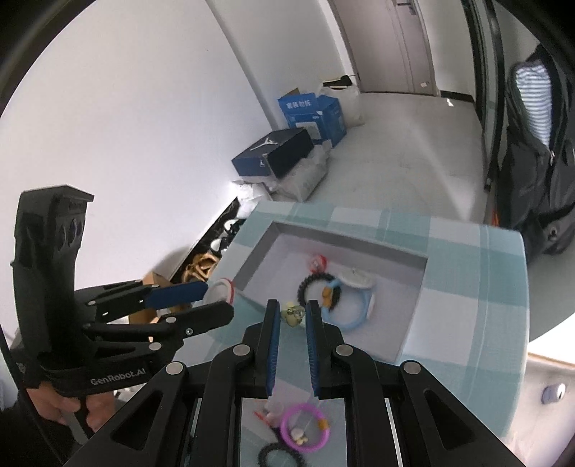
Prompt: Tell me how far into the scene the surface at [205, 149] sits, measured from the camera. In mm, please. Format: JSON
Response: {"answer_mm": 911}

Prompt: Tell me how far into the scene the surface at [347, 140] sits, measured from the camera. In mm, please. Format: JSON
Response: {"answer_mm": 1270}

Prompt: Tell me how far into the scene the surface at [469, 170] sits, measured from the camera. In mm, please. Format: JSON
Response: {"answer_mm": 796}

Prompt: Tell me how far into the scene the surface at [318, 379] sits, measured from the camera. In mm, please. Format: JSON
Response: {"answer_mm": 67}

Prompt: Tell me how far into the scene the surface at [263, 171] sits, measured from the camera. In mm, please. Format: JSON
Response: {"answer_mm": 960}

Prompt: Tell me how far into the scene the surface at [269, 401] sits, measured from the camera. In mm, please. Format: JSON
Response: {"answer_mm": 198}

